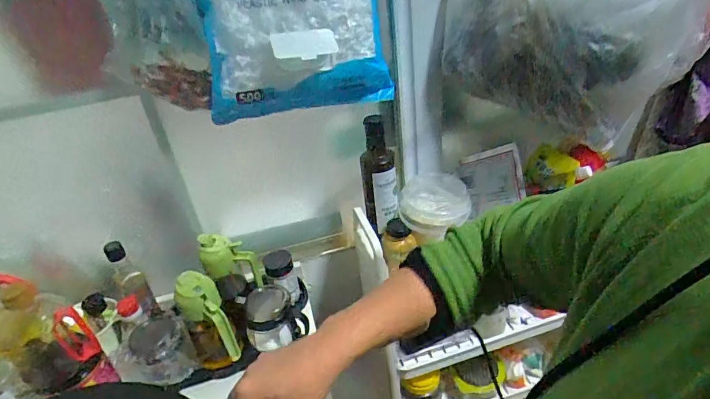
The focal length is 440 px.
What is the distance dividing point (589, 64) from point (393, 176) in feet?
1.034

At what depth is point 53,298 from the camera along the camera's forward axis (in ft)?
2.135

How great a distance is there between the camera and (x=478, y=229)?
0.449m

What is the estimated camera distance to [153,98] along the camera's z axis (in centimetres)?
61.4

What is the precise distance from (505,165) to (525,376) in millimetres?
571

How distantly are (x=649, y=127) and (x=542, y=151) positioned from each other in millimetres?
221

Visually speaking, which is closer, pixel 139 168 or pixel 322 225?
pixel 139 168

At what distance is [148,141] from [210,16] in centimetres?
24.0

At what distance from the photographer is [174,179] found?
77.6cm

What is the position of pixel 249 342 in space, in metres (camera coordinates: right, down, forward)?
(-0.177, 0.240, 0.742)

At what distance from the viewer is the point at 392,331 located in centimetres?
41.8

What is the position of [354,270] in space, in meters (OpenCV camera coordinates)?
(-0.002, 0.155, 0.965)

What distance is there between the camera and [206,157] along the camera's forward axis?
0.745m

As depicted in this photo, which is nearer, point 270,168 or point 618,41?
point 618,41

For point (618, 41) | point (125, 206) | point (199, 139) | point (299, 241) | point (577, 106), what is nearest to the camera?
point (618, 41)

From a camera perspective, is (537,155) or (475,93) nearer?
(475,93)

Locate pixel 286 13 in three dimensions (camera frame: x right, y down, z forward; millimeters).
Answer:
(-88, -238, 565)

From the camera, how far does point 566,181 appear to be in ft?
2.480

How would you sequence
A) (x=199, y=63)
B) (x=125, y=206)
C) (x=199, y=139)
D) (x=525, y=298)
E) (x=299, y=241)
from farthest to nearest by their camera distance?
(x=299, y=241) → (x=125, y=206) → (x=199, y=139) → (x=199, y=63) → (x=525, y=298)

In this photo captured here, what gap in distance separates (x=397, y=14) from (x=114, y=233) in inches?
24.86

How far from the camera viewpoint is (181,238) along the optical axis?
2.898ft

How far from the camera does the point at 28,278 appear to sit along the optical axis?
30.71 inches

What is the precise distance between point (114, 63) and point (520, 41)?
1.801 feet
